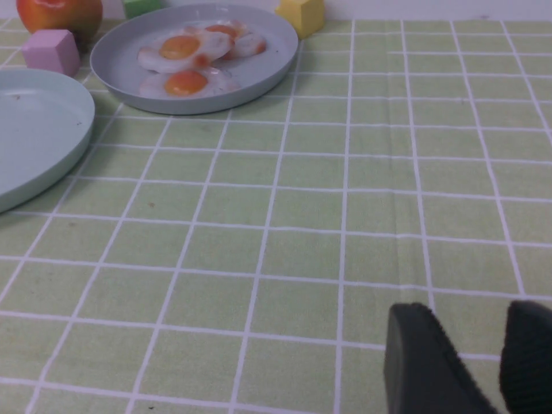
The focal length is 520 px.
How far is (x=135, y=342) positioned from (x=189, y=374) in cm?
3.6

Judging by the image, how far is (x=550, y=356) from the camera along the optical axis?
91mm

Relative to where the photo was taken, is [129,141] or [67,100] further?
[67,100]

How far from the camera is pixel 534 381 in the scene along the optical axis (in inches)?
3.85

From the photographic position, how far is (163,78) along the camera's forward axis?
0.461 meters

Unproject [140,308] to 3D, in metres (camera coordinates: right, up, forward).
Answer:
(-0.075, -0.056, 0.285)

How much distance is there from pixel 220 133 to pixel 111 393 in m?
0.221

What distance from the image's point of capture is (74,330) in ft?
0.906

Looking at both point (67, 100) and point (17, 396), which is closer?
point (17, 396)

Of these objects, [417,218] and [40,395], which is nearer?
[40,395]

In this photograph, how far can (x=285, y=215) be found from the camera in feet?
1.104

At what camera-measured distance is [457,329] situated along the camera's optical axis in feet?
0.887

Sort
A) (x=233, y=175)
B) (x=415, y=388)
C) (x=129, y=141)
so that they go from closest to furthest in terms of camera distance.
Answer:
1. (x=415, y=388)
2. (x=233, y=175)
3. (x=129, y=141)

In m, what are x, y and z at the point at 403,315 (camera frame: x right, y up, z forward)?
(0.025, -0.021, 0.103)

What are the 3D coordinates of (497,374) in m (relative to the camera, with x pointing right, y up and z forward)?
(0.105, -0.079, 0.251)

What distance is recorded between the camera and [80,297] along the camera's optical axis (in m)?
0.292

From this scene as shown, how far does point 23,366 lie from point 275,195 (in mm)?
180

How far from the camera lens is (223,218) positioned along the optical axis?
337 millimetres

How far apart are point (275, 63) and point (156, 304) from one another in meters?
0.272

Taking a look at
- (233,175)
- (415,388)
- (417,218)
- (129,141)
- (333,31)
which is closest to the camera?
(415,388)

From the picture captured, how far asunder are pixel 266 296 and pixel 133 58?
312 millimetres

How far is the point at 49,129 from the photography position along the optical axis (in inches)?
16.28
